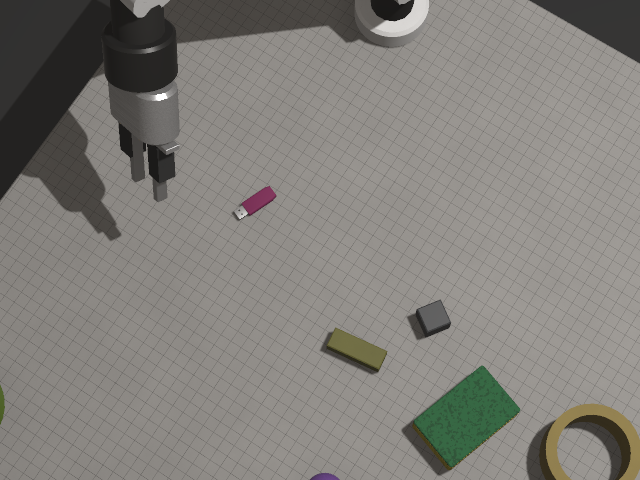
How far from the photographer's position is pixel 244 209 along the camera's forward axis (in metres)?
1.57

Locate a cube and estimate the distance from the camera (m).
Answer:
[433, 318], 1.512 m

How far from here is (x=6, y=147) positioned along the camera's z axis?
240.9cm

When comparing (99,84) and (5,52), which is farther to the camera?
(5,52)

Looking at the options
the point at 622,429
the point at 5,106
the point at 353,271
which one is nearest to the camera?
the point at 622,429

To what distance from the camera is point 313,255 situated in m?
1.56

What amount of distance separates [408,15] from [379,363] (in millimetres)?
402

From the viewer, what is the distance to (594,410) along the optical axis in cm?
146.4

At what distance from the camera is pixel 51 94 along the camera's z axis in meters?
2.44

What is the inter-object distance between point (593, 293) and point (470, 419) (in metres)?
0.21

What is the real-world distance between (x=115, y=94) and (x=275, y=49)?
0.30m

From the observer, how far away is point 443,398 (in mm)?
1483

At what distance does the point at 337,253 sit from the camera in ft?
5.13

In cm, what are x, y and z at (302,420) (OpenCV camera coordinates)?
(-1.9, 19.4, 151.1)

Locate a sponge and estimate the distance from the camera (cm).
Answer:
(465, 417), 147.8 cm

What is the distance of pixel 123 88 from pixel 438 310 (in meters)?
0.42

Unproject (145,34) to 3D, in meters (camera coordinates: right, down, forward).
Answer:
(-0.163, -0.192, 1.314)

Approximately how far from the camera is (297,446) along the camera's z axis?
1.50 meters
